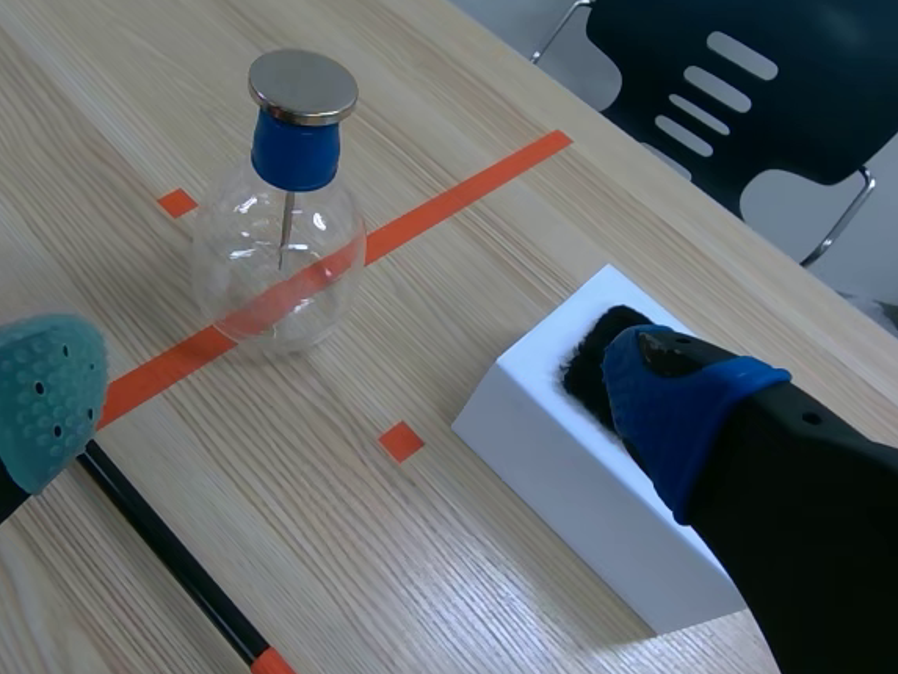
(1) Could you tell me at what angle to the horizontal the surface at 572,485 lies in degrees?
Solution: around 90 degrees
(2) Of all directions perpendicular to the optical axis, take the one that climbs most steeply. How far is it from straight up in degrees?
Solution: around 53 degrees
